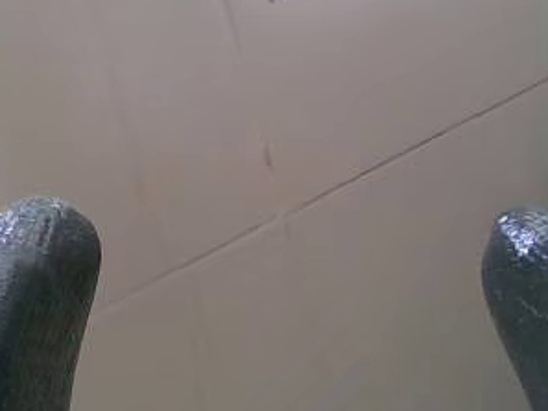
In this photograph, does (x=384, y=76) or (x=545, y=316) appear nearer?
(x=545, y=316)

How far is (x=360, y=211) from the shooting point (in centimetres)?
31.7

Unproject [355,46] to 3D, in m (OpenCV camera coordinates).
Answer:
(0.031, -0.060, 0.282)

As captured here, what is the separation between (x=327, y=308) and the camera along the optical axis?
0.331 meters

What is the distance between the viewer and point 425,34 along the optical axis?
29.7 centimetres

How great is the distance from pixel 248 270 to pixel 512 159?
0.138 m

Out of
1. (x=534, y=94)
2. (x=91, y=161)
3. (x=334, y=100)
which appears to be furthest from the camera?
(x=534, y=94)

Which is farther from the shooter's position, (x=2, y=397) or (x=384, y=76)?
(x=384, y=76)

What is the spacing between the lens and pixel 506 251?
93mm

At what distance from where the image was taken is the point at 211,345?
306 mm

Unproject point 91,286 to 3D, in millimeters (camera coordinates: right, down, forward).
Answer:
(-24, 11, 99)

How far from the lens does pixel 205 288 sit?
0.293m

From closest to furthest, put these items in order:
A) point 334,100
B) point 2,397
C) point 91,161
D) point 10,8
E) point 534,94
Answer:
1. point 2,397
2. point 10,8
3. point 91,161
4. point 334,100
5. point 534,94

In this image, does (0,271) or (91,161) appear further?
(91,161)

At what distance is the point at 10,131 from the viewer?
23.0 cm

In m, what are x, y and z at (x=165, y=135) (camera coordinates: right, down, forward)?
(-0.038, -0.024, 0.256)

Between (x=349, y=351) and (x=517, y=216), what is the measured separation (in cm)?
26.3

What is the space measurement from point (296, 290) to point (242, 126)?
82 mm

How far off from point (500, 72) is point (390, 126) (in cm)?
6.1

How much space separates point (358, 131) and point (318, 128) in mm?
20

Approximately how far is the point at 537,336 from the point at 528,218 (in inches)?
0.54

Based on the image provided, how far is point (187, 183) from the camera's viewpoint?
0.883 ft

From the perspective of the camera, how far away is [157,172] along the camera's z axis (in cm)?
26.1
